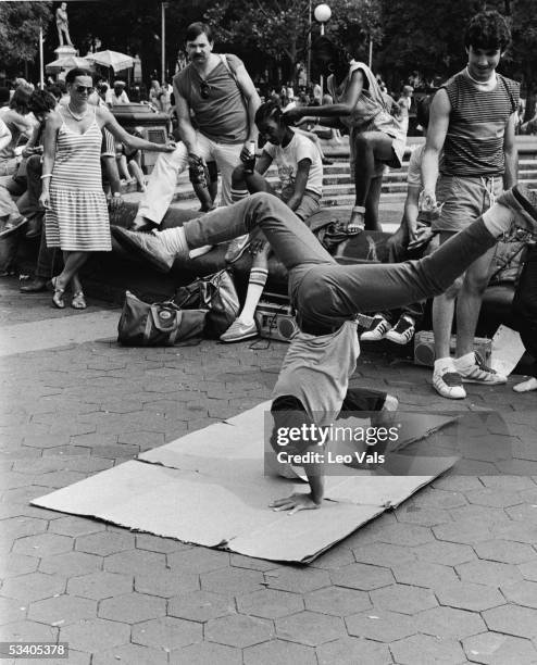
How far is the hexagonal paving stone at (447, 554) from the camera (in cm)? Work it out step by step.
Edges: (414, 553), (473, 551)
Real size ≈ 25.1 cm
Size in pixels = √((473 − 414)² + (553 − 551)²) = 59 px
Focal length ≈ 990 px
Depth = focal length × real size / size in pixels = 990 × 25.1 / 59 = 421.2 cm
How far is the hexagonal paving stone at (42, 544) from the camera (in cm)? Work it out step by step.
Edges: (12, 548), (73, 542)
Real size ≈ 26.1 cm
Size in pixels = √((73 − 12)² + (548 − 542)²) = 61 px
Depth = focal length × real size / size in pixels = 990 × 26.1 / 61 = 423.6 cm
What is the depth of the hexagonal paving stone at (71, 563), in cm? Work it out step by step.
Edges: (40, 563), (102, 563)
Real size ≈ 25.1 cm
Size in pixels = 102 − 40 = 62 px
Depth = focal length × real size / size in pixels = 990 × 25.1 / 62 = 400.8 cm
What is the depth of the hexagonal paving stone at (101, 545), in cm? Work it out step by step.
Edges: (76, 549), (130, 537)
Real size ≈ 23.6 cm
Size in pixels = √((130 − 76)² + (549 − 537)²) = 55 px
Depth = focal length × real size / size in pixels = 990 × 23.6 / 55 = 424.8 cm
